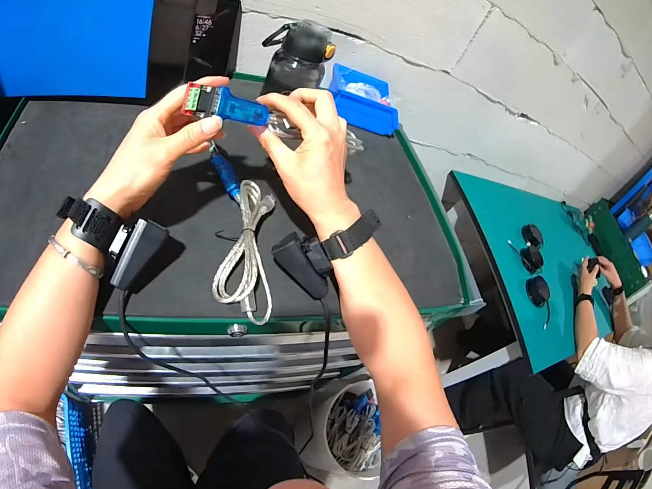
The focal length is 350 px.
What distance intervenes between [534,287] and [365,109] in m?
0.637

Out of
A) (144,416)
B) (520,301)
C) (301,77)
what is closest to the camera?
(301,77)

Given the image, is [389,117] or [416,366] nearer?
[416,366]

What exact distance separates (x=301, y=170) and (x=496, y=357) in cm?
79.4

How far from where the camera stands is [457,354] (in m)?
1.609

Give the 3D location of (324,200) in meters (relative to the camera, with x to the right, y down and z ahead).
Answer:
(-0.001, -0.042, 0.341)

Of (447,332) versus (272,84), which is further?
(447,332)

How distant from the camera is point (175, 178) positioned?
0.412 meters

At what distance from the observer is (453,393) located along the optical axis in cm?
133.6

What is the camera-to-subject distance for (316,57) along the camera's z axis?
0.479 meters

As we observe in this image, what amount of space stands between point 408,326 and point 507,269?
59.3cm

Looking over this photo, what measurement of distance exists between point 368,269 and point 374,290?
0.89 inches

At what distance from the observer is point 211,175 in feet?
1.425

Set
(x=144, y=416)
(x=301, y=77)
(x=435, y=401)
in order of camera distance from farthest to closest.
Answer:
(x=144, y=416) > (x=301, y=77) > (x=435, y=401)

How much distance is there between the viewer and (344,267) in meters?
0.358

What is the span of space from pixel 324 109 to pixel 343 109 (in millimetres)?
282

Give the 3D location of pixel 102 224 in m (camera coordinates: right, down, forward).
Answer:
(-0.183, -0.016, 0.247)

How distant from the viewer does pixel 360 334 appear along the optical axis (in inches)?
14.63

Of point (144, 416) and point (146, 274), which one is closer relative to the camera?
point (146, 274)

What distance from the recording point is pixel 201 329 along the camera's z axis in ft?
1.106

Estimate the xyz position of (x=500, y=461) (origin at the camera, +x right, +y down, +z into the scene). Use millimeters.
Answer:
(891, 1044, 1309)

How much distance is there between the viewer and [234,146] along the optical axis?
485 millimetres

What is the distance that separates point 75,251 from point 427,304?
1.388 ft
